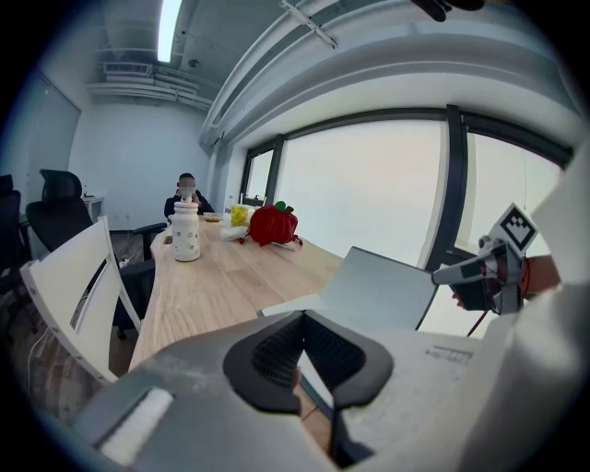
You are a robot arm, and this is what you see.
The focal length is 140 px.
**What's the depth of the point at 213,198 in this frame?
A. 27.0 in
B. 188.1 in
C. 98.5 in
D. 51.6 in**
C.

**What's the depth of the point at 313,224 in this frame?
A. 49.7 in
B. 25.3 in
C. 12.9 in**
A.

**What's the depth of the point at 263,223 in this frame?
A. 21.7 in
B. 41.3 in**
A.

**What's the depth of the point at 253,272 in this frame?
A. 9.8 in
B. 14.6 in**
B.

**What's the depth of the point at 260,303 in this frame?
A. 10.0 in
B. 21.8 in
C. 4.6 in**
A.

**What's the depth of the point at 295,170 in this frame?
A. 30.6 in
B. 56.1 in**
B.

